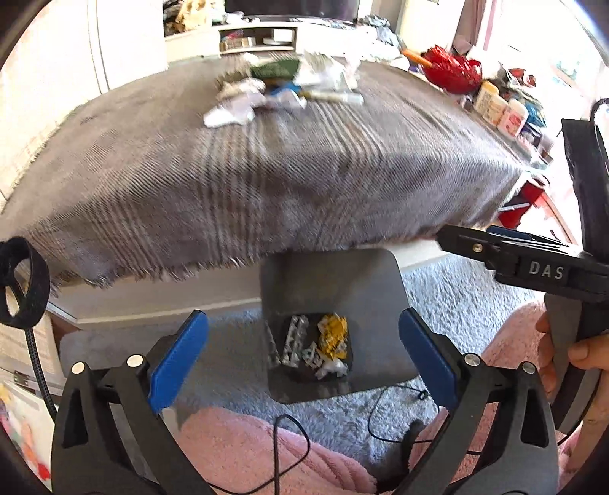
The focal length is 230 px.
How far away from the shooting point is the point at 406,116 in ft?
0.897

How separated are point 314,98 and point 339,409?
1.770 feet

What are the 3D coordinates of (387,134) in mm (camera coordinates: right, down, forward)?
(90, -121, 227)

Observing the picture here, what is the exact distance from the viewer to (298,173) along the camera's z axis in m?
0.194

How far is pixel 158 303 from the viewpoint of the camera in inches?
15.54

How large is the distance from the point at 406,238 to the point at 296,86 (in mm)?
290

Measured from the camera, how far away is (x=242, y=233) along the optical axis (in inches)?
9.56

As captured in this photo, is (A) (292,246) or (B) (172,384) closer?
(B) (172,384)

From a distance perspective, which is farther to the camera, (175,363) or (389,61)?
(389,61)

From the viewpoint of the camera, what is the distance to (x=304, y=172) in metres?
0.196

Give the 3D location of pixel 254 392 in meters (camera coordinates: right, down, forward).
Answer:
(-0.102, 0.293, 0.395)

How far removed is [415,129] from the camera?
0.823 ft

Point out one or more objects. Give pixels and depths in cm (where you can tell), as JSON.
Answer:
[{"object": "grey striped cloth", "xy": [266, 171], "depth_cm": 18.5}, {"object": "yellow wrapper", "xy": [332, 334], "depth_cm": 43.7}, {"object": "dark square bin", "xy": [301, 282]}, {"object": "red bowl", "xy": [453, 71], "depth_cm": 42.1}]

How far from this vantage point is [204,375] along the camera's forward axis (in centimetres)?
39.8

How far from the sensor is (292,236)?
0.272 meters

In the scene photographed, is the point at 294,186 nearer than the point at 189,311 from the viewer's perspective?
Yes

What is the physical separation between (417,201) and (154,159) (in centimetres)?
30.5

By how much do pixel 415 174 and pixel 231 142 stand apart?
193 mm
